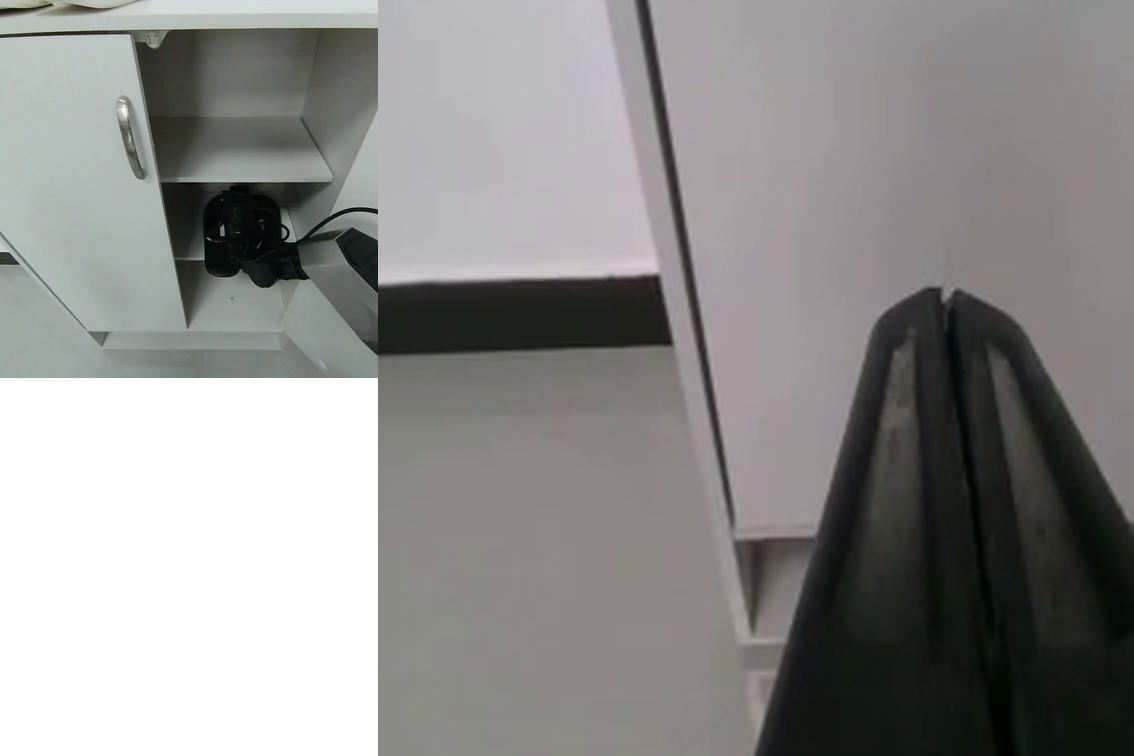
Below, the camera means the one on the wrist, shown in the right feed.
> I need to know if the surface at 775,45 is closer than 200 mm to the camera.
No.
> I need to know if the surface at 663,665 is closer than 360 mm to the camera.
No.
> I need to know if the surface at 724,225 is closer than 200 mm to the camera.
No.
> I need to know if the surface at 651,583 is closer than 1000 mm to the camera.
Yes.
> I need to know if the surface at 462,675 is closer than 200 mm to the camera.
No.
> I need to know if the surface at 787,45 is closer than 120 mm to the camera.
No.
